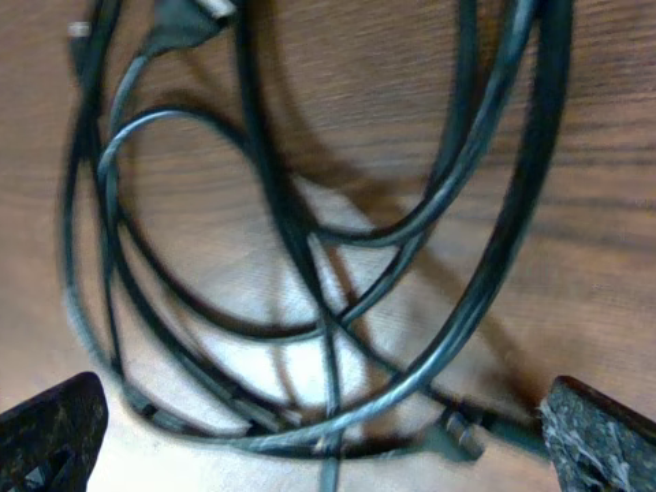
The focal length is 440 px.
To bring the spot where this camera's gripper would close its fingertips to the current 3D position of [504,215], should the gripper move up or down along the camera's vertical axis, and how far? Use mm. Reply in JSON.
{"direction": "up", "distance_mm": 43}

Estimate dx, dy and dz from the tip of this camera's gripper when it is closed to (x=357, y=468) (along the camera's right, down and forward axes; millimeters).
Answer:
(14, 66, 106)

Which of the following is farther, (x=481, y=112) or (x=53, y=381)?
(x=53, y=381)

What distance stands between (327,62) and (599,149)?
88mm

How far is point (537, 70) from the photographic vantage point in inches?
4.42

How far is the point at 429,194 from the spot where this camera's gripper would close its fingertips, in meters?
0.073

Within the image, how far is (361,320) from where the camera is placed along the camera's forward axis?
0.570 ft

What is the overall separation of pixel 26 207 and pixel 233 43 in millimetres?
274

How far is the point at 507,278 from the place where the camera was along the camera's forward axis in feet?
0.442

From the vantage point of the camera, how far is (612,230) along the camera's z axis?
0.377 ft

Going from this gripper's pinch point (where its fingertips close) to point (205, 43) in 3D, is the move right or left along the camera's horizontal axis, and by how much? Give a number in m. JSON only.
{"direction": "left", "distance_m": 0.049}

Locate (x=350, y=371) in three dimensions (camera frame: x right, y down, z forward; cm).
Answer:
(0.9, 5.2, 18.5)

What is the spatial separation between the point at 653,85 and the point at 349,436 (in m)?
0.169

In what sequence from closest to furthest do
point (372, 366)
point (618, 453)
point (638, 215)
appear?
point (618, 453) < point (638, 215) < point (372, 366)

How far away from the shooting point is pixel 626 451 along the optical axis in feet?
0.231

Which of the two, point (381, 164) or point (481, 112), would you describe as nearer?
point (481, 112)

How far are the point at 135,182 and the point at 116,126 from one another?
3.1cm

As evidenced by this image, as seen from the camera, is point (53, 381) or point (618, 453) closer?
point (618, 453)

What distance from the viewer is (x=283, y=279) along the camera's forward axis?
0.193 m

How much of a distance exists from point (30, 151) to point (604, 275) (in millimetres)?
351

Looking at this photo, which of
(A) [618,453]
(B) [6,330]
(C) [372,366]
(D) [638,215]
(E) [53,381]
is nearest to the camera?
(A) [618,453]

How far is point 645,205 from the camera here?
109 millimetres

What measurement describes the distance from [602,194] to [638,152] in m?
0.013

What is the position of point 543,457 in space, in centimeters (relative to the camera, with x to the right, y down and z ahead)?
(6.9, 6.8, 14.2)

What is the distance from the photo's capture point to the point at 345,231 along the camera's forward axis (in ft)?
0.534

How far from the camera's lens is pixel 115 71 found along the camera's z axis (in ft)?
0.732

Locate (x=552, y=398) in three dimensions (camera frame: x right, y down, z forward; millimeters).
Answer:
(47, 32, 93)
